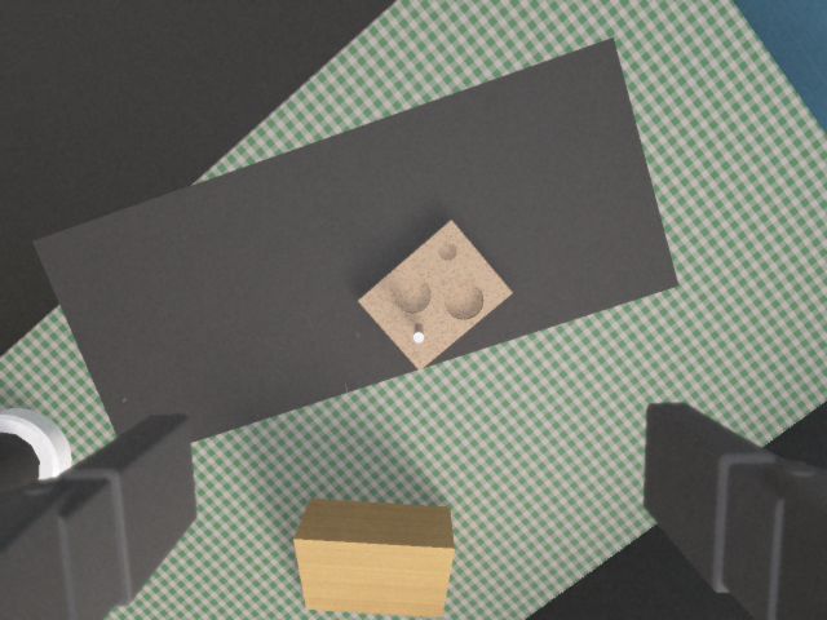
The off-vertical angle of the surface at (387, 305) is 90 deg.
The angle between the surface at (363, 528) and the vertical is 0 deg.
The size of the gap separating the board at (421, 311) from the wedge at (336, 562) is 13.0 cm.
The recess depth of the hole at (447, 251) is 0.3 cm.
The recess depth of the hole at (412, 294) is 0.4 cm.
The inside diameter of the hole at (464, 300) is 3.3 cm.
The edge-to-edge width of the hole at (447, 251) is 1.5 cm.
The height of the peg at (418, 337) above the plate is 4.2 cm.
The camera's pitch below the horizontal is 82 deg.
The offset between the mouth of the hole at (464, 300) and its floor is 0.6 cm.
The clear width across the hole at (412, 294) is 3.1 cm.
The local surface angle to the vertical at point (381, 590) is 60 deg.
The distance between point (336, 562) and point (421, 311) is 22.3 cm.
